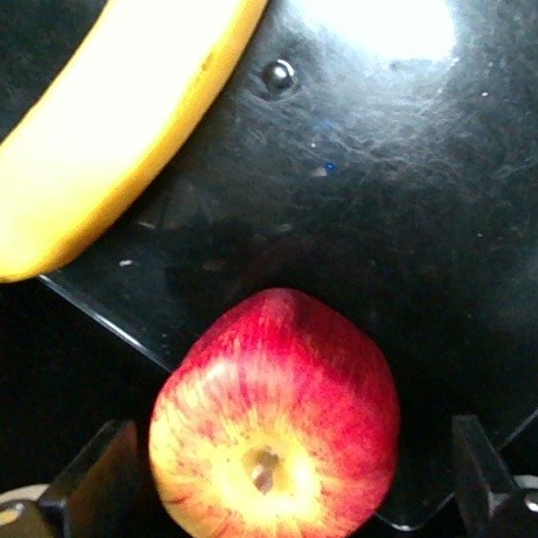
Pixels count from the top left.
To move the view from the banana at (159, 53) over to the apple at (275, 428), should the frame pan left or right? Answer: right
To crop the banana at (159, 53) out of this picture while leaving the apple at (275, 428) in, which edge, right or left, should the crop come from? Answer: left
